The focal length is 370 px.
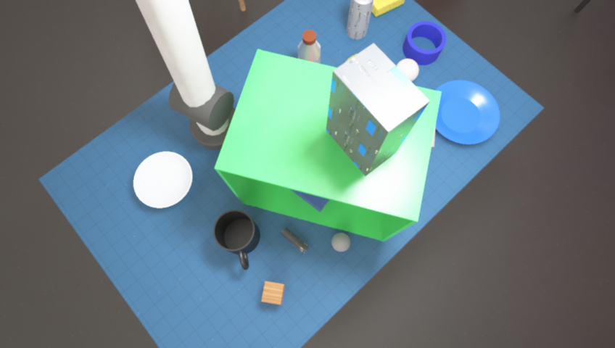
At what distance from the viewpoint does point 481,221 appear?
1699 millimetres

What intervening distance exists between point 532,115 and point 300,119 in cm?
63.1

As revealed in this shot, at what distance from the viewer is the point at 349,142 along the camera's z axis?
0.538 metres

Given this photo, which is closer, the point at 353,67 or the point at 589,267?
the point at 353,67

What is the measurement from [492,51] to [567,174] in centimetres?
74.0

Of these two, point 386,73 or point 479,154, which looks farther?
point 479,154

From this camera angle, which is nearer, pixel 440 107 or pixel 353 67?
pixel 353 67

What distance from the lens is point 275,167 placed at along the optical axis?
1.905 ft

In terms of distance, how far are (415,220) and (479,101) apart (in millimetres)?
492

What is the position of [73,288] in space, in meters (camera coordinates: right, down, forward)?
(-1.034, 0.505, 1.615)

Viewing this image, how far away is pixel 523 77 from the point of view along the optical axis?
75.71 inches

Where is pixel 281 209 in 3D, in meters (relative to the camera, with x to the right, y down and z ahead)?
(-0.058, 0.080, 0.817)

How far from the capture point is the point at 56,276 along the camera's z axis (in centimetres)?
163.0

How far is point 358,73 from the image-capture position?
43.3 centimetres

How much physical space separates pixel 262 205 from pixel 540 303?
4.743ft

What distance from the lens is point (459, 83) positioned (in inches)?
35.21

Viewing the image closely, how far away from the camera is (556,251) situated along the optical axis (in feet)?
5.443
